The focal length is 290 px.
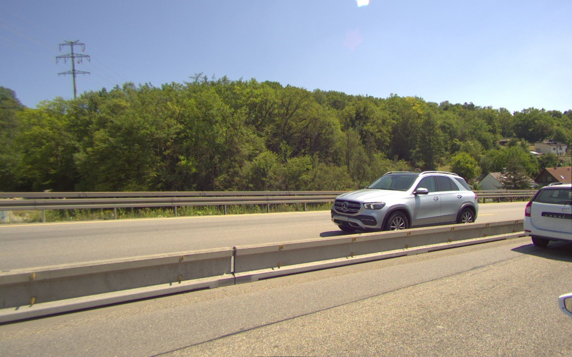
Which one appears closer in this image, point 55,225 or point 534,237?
point 534,237

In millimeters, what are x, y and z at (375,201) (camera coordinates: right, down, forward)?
(2370, 549, 7978)

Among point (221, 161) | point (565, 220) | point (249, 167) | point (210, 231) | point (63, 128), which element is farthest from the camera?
point (63, 128)

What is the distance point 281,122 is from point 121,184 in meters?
34.2

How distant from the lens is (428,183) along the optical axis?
367 inches

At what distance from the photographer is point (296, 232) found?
26.5 feet

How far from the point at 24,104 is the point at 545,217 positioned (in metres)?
92.3

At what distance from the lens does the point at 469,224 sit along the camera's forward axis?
729 centimetres

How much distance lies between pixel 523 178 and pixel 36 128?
110564mm

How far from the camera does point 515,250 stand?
645 centimetres

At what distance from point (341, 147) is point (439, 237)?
6931 centimetres

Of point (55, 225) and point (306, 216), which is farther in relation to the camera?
point (306, 216)

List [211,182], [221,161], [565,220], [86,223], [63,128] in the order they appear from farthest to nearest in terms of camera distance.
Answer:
[63,128] → [211,182] → [221,161] → [86,223] → [565,220]

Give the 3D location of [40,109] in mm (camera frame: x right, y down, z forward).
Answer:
(-58417, -16270, 69150)

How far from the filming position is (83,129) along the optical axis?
72025mm

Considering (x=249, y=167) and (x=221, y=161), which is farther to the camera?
(x=221, y=161)

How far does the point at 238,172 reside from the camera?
171 ft

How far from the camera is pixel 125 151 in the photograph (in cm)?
5119

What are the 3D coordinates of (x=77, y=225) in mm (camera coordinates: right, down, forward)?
(-5860, 1216, 8166)

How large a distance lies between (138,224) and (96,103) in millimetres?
74876

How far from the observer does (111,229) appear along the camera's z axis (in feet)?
25.7

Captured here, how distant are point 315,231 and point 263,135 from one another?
5479 centimetres

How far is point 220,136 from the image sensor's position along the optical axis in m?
56.8
